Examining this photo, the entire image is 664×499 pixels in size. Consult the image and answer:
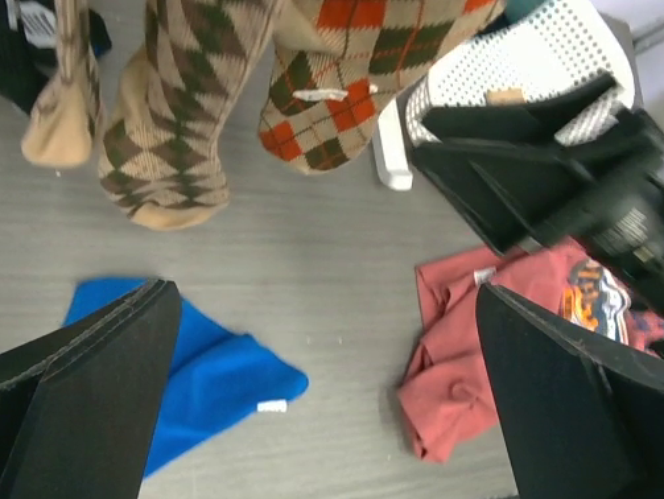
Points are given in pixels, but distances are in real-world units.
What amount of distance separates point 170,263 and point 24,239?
115mm

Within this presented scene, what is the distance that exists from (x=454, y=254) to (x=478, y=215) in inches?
12.48

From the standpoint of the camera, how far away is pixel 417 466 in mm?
531

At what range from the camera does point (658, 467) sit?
0.221 feet

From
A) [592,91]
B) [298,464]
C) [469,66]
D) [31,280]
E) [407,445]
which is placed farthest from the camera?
[469,66]

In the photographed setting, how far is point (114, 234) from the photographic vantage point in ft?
1.452

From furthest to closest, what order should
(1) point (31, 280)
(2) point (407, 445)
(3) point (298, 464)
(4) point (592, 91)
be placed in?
1. (2) point (407, 445)
2. (3) point (298, 464)
3. (1) point (31, 280)
4. (4) point (592, 91)

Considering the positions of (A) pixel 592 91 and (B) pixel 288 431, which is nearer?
(A) pixel 592 91

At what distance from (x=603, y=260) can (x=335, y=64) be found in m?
0.197

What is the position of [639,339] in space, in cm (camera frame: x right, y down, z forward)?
(40.8, 12.0, 68.1)

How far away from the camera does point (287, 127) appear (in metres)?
0.329

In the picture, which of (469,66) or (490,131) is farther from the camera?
(469,66)

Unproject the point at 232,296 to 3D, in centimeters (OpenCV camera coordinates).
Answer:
(-9.0, 4.3, 47.8)

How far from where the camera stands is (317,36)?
0.245 metres

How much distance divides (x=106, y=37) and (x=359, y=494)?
47.9cm

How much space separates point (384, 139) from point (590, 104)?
0.273m

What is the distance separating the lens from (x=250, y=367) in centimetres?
46.0

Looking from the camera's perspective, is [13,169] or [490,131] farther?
[13,169]

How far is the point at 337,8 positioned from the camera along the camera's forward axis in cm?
23.3

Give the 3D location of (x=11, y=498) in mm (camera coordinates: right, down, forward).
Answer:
(-44, 34, 73)

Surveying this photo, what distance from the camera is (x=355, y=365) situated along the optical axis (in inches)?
20.48

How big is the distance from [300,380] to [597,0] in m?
0.775

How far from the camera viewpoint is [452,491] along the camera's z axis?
543 millimetres
